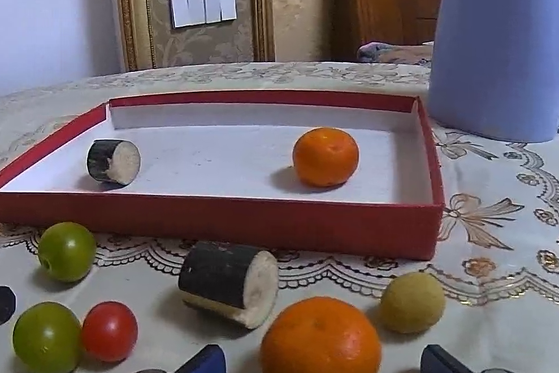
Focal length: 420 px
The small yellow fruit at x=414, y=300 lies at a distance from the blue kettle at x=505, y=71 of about 29.1 cm.
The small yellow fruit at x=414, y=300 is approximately 2.8 cm in width.
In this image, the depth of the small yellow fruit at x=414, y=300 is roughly 17.3 cm.
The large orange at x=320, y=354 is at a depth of 13.6 cm.
